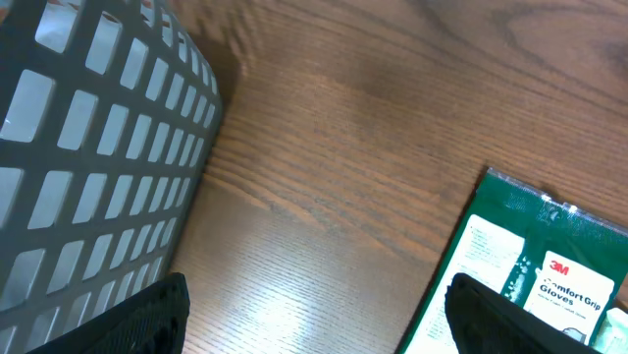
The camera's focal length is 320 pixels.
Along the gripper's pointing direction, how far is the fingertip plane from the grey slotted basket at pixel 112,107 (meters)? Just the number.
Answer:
0.084
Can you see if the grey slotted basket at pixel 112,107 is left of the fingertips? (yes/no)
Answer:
Yes.
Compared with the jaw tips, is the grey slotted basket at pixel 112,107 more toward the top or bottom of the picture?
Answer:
Top.
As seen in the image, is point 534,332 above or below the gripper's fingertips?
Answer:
Below.
